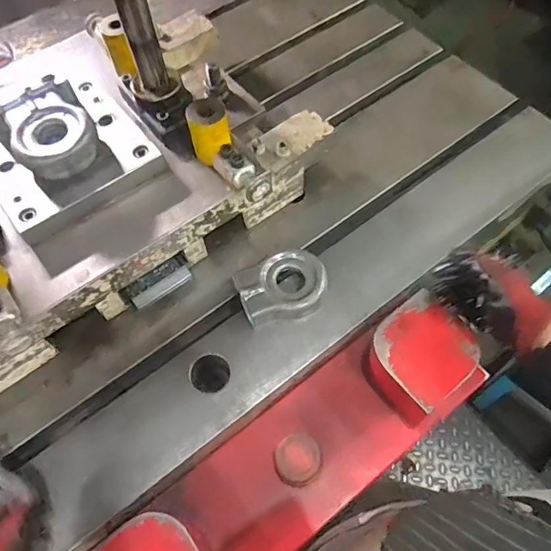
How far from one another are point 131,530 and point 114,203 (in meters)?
0.386

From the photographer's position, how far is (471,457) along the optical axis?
1305 mm

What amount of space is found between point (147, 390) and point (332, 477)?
0.877 feet

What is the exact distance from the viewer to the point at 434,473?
1277 mm

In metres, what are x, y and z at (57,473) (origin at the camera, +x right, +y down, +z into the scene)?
(-0.260, 0.237, 0.550)

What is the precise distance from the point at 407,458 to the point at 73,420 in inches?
38.99

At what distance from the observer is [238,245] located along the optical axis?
0.689 metres

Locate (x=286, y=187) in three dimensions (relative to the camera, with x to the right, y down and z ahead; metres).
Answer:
(0.016, -0.130, 0.689)

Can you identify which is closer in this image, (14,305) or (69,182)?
(14,305)

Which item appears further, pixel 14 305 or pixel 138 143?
pixel 138 143

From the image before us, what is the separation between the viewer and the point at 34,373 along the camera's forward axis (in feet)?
1.982

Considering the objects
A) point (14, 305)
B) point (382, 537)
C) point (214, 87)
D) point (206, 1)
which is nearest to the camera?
point (382, 537)

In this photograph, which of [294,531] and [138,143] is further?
[138,143]

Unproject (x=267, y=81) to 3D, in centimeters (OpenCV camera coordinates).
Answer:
(-1.4, -37.6, 91.0)

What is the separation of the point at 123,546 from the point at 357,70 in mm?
846

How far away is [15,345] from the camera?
49.7 cm

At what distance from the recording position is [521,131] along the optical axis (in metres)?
0.721

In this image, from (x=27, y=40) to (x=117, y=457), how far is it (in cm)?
136.1

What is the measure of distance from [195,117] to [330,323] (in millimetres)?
319

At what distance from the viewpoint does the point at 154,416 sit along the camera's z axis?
0.608m

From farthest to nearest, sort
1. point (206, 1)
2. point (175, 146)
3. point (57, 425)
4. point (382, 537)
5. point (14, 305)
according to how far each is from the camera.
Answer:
point (206, 1) → point (175, 146) → point (57, 425) → point (14, 305) → point (382, 537)

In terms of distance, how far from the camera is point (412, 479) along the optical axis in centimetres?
126.3

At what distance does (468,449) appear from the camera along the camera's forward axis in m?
1.314
